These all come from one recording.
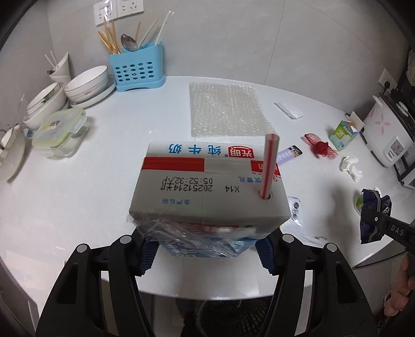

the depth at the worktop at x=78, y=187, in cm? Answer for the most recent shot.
22.9 centimetres

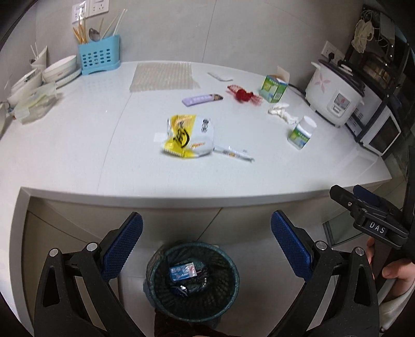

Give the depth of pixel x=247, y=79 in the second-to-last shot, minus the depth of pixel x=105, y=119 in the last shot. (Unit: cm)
18.5 centimetres

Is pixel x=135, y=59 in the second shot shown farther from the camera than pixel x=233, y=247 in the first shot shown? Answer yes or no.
Yes

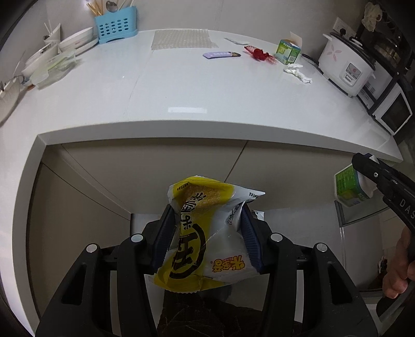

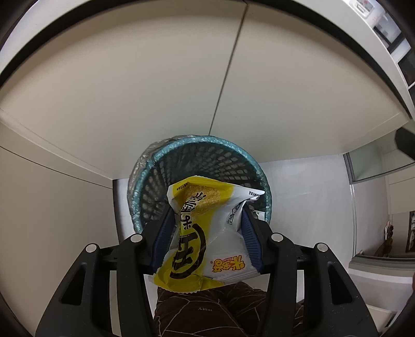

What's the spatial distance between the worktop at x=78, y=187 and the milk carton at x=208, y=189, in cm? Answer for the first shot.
29.2 centimetres

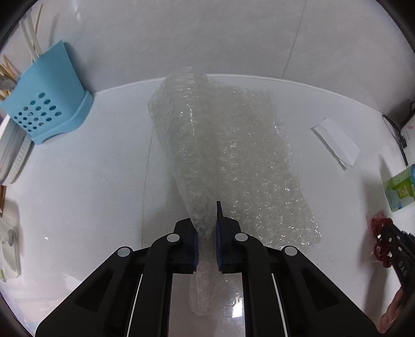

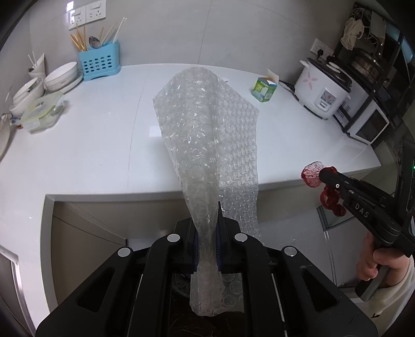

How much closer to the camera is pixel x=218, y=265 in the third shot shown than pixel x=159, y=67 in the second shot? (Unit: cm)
33.9 centimetres

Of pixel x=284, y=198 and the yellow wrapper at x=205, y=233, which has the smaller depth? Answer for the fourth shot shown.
The yellow wrapper at x=205, y=233

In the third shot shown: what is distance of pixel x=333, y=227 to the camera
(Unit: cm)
101.8 centimetres

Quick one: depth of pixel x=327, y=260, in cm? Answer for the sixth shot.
101.5 centimetres

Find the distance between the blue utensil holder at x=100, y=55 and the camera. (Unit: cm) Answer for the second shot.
35.0 centimetres

